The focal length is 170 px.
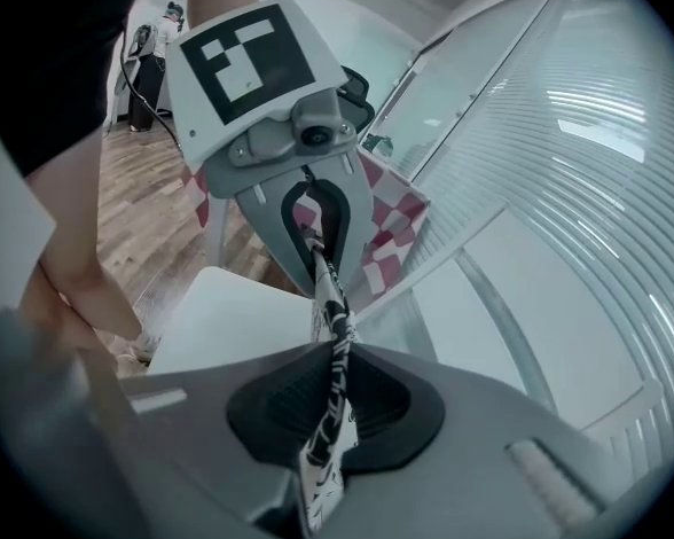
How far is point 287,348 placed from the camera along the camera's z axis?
0.32 m

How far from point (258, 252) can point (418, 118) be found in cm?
120.3

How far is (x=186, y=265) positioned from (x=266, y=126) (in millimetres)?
929

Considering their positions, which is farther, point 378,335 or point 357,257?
point 378,335

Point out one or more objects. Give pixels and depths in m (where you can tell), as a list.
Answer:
- cloth (339, 365)
- seat (225, 312): 0.298 m

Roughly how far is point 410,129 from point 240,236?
46.85 inches

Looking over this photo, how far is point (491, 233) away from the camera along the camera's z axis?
0.731ft

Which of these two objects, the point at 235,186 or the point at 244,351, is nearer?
the point at 235,186

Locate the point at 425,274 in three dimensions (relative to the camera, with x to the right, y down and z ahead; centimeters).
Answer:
(17.5, 1.2, 31.7)

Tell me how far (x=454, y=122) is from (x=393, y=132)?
0.68m

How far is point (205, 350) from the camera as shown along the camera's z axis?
0.787 feet

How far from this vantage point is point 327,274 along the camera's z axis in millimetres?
119

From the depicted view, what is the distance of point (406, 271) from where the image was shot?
0.50 metres

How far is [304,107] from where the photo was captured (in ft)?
0.21

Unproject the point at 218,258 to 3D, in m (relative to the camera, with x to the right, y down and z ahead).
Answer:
(-0.438, -0.035, 0.567)

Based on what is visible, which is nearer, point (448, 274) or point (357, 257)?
point (357, 257)

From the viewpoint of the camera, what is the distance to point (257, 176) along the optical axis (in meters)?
0.09

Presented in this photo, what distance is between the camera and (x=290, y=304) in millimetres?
383
